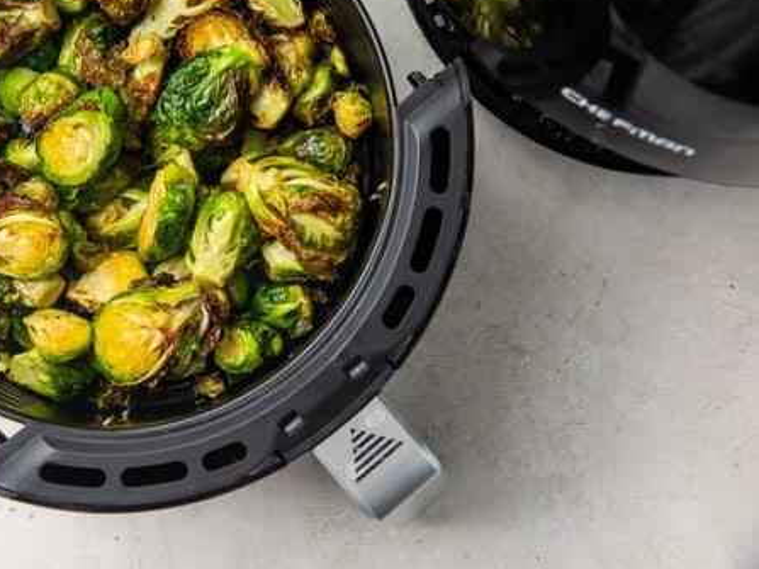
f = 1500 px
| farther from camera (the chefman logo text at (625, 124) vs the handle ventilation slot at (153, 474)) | The handle ventilation slot |
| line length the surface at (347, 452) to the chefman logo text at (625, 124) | 16 cm |
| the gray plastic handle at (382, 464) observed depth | 55 cm |
